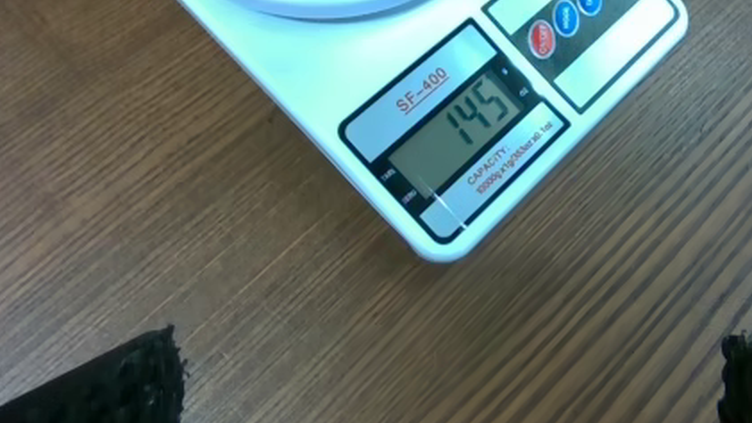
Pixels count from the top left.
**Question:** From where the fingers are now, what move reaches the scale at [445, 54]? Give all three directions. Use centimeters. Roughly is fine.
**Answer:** 1 to the left, 1 up, 14 forward

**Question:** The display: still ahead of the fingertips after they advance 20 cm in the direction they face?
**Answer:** no

